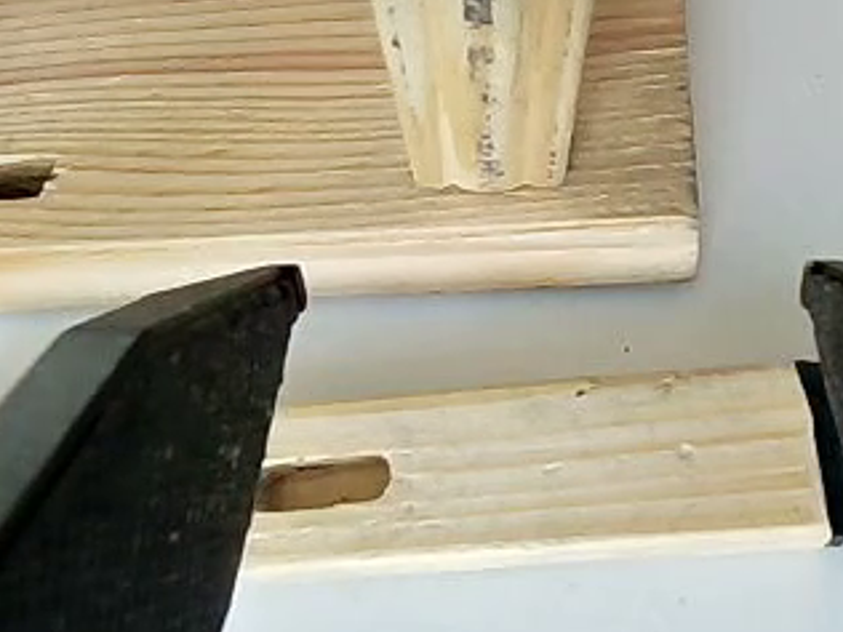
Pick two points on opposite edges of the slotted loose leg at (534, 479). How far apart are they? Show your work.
True size ≈ 3.3 cm
Edge pixels: (529, 387), (539, 557)
Apparent size = √((539 − 529)² + (557 − 387)²) = 170 px
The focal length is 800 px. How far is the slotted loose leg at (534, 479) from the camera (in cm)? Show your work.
Distance = focal length × true size / apparent size = 800 × 3.3 / 170 = 15.5 cm
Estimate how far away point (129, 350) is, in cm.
6.9
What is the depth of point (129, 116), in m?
0.22
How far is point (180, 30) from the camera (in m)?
0.23
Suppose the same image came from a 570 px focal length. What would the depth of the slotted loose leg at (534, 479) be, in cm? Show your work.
Distance = focal length × true size / apparent size = 570 × 3.3 / 170 = 11.1 cm
